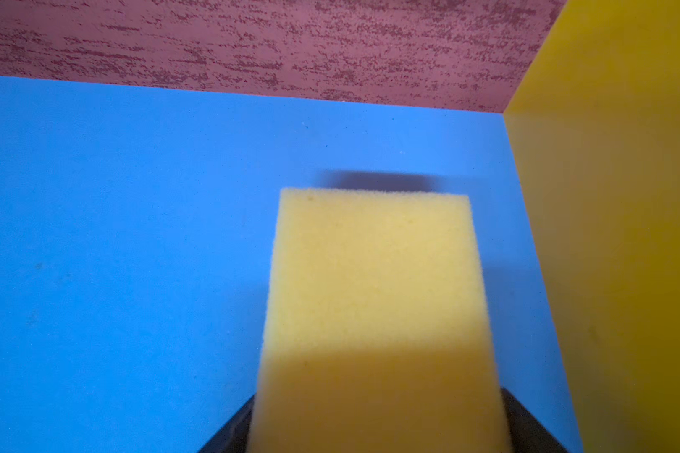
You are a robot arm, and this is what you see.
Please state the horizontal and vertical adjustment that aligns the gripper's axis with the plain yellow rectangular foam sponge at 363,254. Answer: You'd move 5 mm left and 45 mm up.
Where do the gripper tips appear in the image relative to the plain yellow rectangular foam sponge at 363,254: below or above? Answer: The gripper tips appear below the plain yellow rectangular foam sponge at 363,254 in the image.
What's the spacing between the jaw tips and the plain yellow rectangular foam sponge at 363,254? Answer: My estimate: 49 mm.
